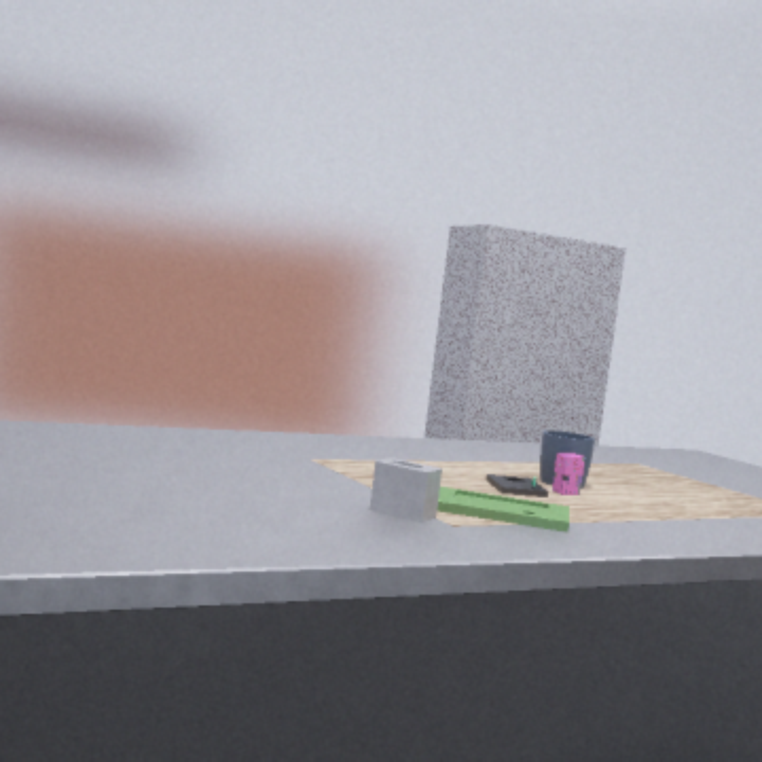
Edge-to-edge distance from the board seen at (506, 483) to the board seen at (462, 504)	71mm
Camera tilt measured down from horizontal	5 degrees
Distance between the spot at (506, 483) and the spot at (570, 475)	85mm
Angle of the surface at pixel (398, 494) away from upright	0 degrees
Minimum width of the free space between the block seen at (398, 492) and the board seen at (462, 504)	18mm
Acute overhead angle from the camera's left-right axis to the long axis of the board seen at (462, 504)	12 degrees
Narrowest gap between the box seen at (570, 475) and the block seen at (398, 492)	270mm
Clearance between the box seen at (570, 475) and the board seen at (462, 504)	123mm
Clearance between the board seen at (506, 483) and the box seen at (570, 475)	20mm
